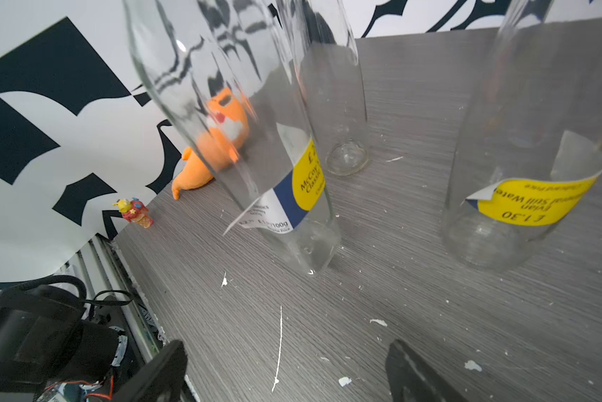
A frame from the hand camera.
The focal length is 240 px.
Question: For the tool to point directly at the half-peeled yellow label at pixel (529, 202), does it move up or down in the camera picture? Tell me briefly.
Answer: Should be up.

Question: What direction, left or right, puts the gripper in line with the half-peeled yellow label at pixel (529, 202)? Tell me briefly.
Answer: Right, judging by the image.

Question: What's the along-axis gap between the gripper tips and the half-peeled yellow label at pixel (529, 202), in metres? No need to be exact. Tell me briefly.
Answer: Roughly 0.07 metres.

